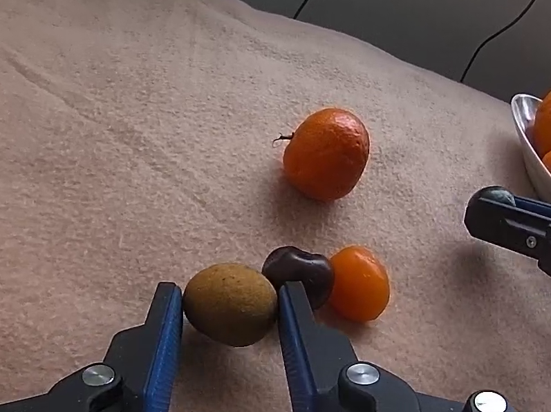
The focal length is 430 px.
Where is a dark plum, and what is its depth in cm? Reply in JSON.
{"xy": [296, 268], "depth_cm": 13.6}
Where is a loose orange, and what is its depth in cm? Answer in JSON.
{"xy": [327, 155], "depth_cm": 16.7}
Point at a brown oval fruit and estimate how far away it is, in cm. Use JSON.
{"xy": [229, 313], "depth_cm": 11.4}
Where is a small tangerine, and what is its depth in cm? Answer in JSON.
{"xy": [359, 285], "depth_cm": 14.2}
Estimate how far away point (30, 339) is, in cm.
11.0
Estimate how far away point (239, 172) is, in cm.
18.3
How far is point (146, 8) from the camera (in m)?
0.26
